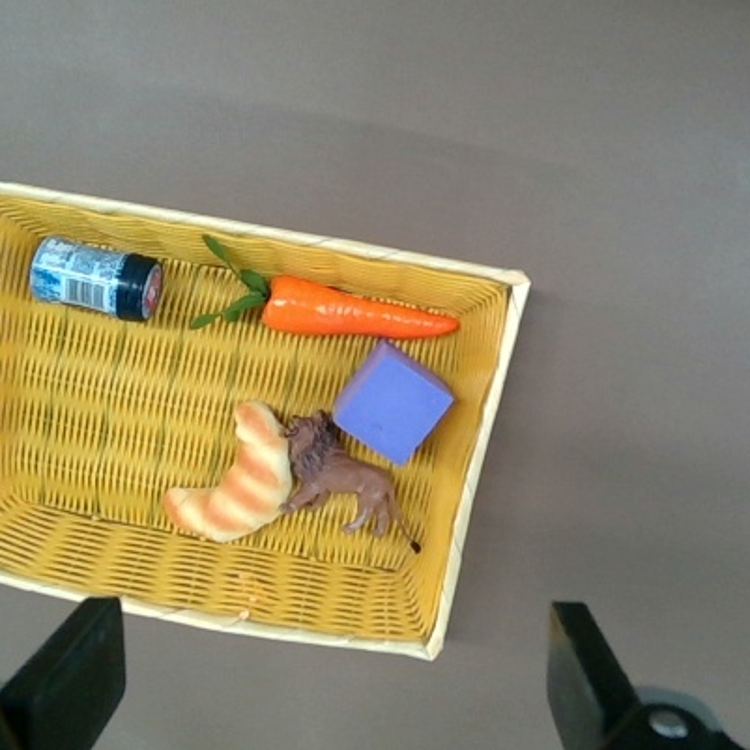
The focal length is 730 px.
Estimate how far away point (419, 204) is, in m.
0.548
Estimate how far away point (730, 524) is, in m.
0.586
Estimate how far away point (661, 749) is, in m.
0.099
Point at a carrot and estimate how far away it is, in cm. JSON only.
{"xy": [302, 305], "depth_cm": 52.3}
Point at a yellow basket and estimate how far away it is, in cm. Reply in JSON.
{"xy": [73, 412], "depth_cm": 56.6}
